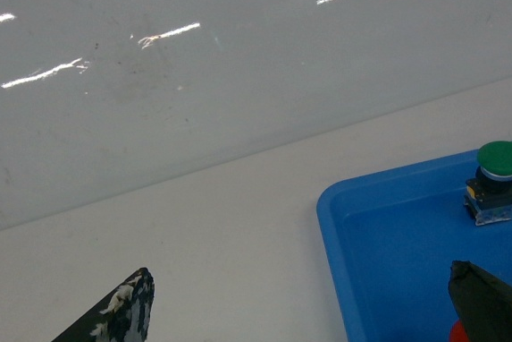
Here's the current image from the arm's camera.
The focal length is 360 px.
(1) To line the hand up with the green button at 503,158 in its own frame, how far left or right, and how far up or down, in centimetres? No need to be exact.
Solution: Right: 18 centimetres, then down: 5 centimetres
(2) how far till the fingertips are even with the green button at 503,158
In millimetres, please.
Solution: 192 millimetres
